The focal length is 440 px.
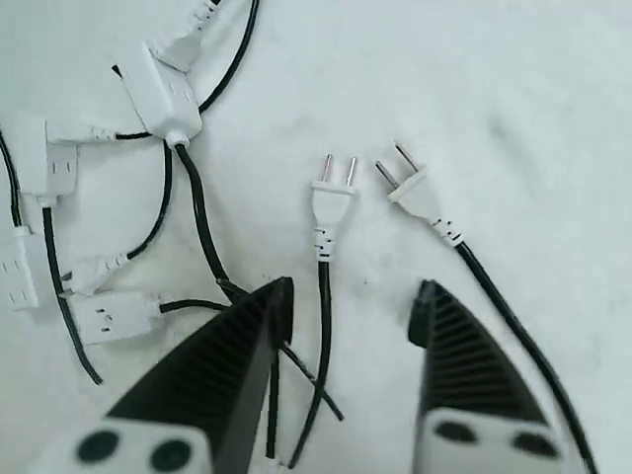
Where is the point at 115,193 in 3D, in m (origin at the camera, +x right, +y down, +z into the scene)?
(-0.131, -0.028, 0.279)

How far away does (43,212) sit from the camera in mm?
283

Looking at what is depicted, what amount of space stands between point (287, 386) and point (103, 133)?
18.3 cm

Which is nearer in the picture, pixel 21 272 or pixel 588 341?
pixel 588 341

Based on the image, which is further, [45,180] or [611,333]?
[45,180]

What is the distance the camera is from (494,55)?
0.19 m

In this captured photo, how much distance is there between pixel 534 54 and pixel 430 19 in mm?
48

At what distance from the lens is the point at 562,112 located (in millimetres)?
186

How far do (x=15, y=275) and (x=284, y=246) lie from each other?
0.631ft

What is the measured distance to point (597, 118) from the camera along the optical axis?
182 millimetres

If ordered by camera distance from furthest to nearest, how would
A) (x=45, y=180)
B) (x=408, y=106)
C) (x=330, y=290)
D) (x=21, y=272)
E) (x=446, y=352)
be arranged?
(x=21, y=272) → (x=45, y=180) → (x=330, y=290) → (x=408, y=106) → (x=446, y=352)

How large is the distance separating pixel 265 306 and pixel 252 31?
16.8 centimetres

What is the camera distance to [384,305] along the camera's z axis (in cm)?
22.6

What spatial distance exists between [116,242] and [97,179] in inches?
1.63

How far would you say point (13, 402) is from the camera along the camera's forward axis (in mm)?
342

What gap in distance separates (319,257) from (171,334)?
0.375 ft

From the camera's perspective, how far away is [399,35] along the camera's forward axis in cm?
20.5

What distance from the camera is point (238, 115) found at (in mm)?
241

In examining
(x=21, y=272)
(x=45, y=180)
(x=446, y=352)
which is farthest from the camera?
(x=21, y=272)

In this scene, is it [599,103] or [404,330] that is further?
[404,330]

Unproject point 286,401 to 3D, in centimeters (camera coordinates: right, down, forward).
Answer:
(-2.2, 9.3, 25.4)

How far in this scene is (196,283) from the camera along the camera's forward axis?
26.6cm

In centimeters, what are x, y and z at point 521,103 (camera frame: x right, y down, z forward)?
(8.4, -5.7, 19.1)
